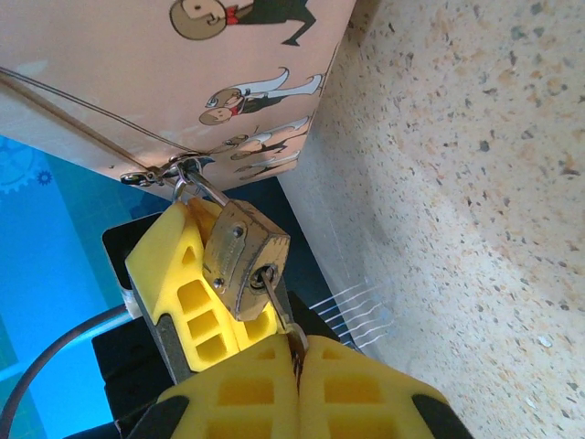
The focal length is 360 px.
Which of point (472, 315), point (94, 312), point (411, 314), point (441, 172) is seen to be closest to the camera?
point (441, 172)

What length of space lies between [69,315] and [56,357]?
3.17 inches

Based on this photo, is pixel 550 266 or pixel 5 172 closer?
pixel 550 266

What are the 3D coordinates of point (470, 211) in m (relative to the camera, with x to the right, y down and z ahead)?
(0.057, -0.004, 0.115)

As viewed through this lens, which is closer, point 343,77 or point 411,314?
point 343,77

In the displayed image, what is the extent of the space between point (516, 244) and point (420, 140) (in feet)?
0.154

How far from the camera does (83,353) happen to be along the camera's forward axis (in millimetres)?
685

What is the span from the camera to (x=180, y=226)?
119mm

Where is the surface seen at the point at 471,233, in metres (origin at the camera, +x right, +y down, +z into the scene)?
(0.060, 0.004, 0.120)

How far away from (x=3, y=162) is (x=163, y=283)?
83.3 centimetres

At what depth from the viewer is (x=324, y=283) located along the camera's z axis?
71.3cm

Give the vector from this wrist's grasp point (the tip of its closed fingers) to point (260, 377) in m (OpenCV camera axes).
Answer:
(-0.008, -0.004, -0.021)

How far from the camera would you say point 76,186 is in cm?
72.3

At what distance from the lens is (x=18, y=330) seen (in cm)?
68.4

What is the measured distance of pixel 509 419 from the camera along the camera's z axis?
0.156m

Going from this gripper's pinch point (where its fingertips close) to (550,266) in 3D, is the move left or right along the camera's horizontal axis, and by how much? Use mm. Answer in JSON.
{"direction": "right", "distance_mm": 64}

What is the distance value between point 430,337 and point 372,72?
6.05 inches

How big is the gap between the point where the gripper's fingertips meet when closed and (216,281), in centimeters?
4.0

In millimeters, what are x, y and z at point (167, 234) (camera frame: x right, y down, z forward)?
(-43, 4, 122)

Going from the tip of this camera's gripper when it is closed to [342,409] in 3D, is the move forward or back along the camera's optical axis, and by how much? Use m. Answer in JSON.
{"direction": "back", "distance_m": 0.033}

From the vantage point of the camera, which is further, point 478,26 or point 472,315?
point 472,315

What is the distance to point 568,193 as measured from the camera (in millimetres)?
76

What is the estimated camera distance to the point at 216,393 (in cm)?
6.6

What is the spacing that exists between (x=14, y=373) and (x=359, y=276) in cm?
72.4

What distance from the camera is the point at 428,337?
0.215 m

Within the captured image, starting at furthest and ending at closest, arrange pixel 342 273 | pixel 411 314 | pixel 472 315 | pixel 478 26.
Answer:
pixel 342 273
pixel 411 314
pixel 472 315
pixel 478 26

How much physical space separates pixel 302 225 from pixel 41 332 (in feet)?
1.793
